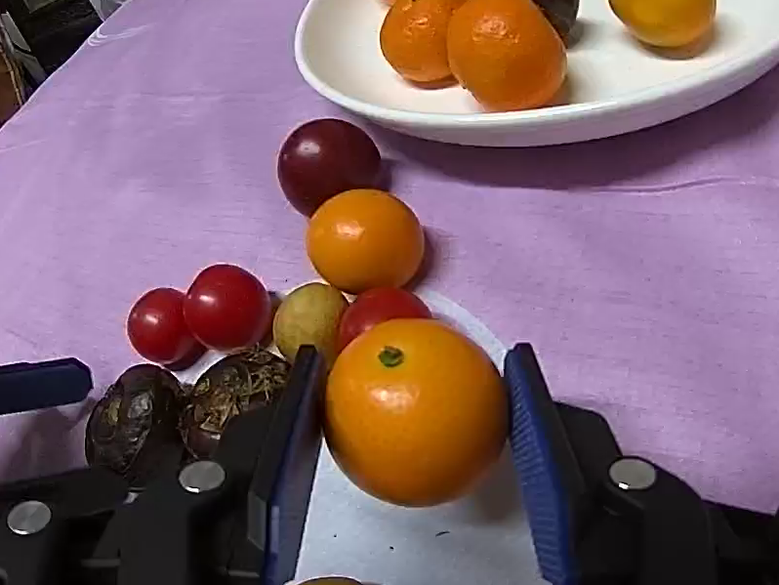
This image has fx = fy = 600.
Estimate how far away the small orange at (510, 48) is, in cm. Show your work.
Actual size ≈ 3.7 cm
Opposite edges: (462, 84), (548, 21)
Size in pixels = √((548 - 462)² + (84 - 21)²) = 107 px
Distance from the camera = focal length · actual size / size in pixels = 600 · 3.7 / 107 = 20.7 cm
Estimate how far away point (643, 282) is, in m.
0.163
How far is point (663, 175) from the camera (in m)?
0.186
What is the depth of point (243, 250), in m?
0.235
